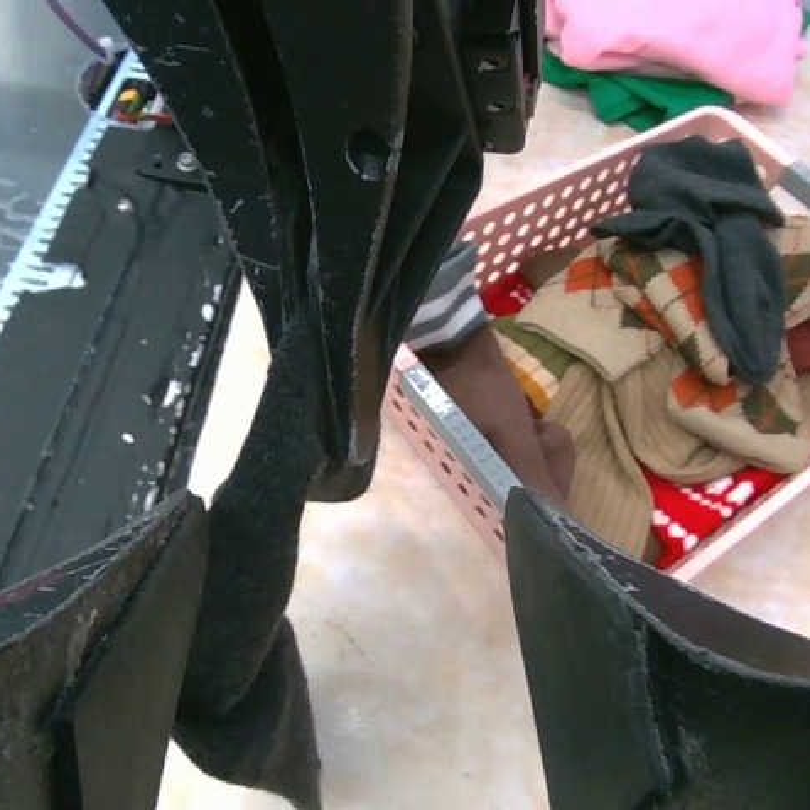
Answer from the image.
(1) Would moving the gripper left take it away from the brown sock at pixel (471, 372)?
[A] Yes
[B] No
Solution: [A]
(2) Does the brown sock need to move down or up in the image so that it reaches the pink perforated plastic basket at pixel (545, 218)?
[A] down
[B] up
Solution: [B]
(3) For alignment with the gripper, which side of the frame should the pink perforated plastic basket at pixel (545, 218) be shifted toward?
[A] right
[B] left
Solution: [B]
